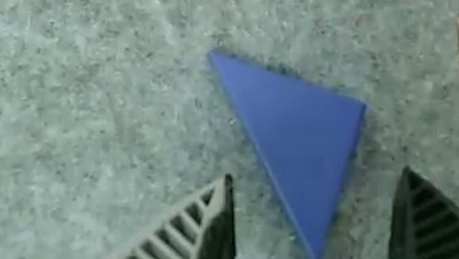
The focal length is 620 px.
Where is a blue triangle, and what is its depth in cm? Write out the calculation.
Pixel: (300, 126)
Edges: (260, 159), (364, 106)
Apparent size = √((364 − 260)² + (159 − 106)²) = 117 px
Real size ≈ 3.3 cm
Distance from the camera = focal length × real size ÷ apparent size = 620 × 3.3 ÷ 117 = 17.5 cm
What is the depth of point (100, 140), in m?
0.177
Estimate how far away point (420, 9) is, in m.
0.201
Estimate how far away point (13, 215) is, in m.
0.169
